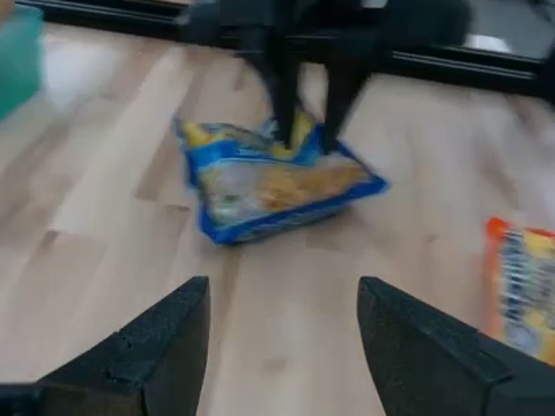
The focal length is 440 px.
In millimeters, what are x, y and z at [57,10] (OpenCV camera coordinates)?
(-261, -235, 503)

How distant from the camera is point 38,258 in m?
0.264

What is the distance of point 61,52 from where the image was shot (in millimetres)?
460

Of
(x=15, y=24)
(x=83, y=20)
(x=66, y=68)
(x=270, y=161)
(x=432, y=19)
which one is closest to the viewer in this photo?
(x=432, y=19)

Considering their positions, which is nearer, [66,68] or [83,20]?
[66,68]

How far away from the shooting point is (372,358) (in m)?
0.098

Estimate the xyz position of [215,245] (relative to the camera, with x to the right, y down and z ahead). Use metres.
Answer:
(-0.043, 0.025, 0.295)

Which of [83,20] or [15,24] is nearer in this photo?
[15,24]

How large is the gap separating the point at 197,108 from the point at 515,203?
290 mm

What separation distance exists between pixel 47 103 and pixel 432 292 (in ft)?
1.179

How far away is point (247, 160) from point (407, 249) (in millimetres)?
130

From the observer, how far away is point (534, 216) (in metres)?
0.369

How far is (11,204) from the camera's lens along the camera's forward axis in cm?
29.3

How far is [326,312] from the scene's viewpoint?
0.269 metres

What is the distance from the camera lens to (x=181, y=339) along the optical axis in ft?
0.247

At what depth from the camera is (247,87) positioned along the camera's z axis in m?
0.459

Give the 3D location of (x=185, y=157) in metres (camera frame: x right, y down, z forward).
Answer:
(-0.069, -0.038, 0.325)

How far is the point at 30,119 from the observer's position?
1.204ft

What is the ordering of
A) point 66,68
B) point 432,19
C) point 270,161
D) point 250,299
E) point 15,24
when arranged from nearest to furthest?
point 432,19 → point 250,299 → point 270,161 → point 15,24 → point 66,68

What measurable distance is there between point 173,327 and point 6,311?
214 mm

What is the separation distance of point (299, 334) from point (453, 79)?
39.9cm

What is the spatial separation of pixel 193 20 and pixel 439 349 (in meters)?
0.305

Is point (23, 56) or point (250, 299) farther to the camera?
point (23, 56)
